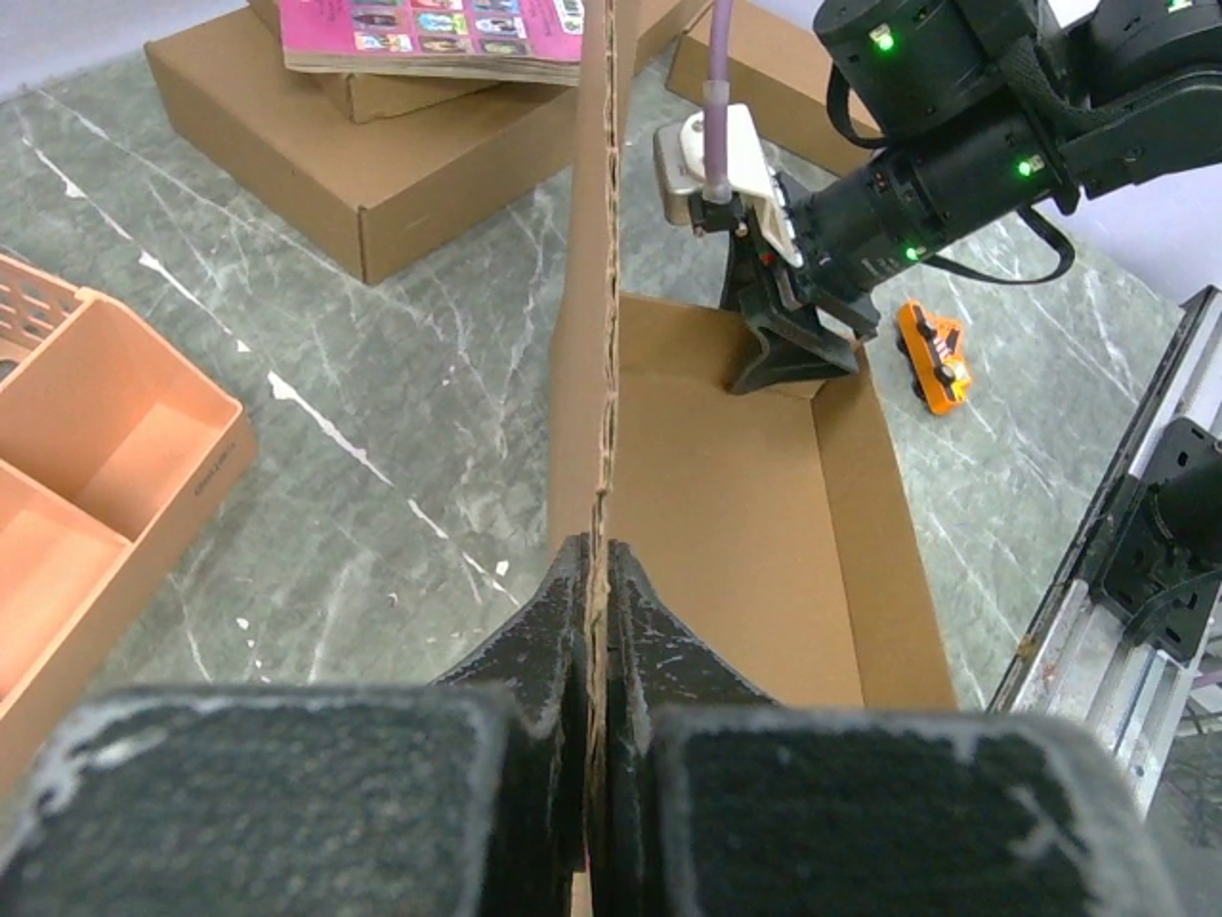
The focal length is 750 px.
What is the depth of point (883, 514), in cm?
41.9
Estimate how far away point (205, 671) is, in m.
0.346
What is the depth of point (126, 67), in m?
0.513
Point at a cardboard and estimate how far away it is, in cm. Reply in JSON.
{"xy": [367, 96], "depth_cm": 43.8}
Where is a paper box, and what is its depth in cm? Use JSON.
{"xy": [757, 505], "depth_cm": 44.5}
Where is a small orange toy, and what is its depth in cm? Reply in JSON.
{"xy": [930, 342], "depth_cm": 52.5}
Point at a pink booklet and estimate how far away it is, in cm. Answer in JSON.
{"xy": [464, 39], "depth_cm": 44.8}
